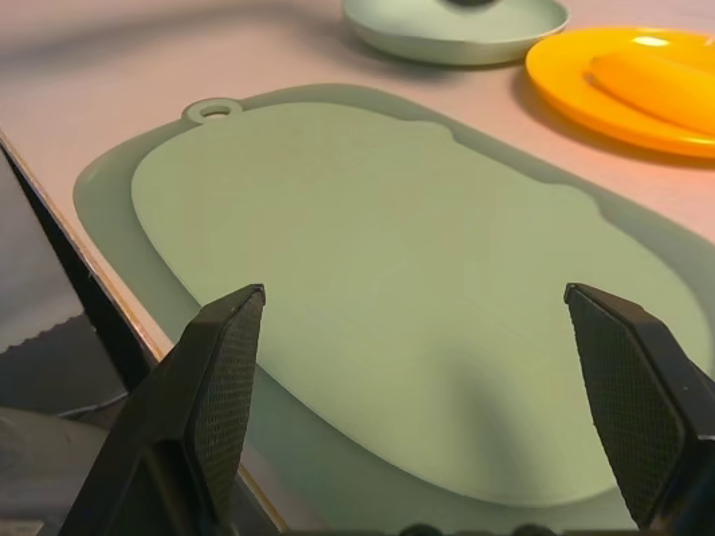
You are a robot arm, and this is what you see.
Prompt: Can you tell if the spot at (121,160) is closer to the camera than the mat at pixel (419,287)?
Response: No

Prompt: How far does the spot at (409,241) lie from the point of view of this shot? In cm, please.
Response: 25.5 centimeters

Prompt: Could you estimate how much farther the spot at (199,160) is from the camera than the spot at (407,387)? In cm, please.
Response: 11.8 centimeters

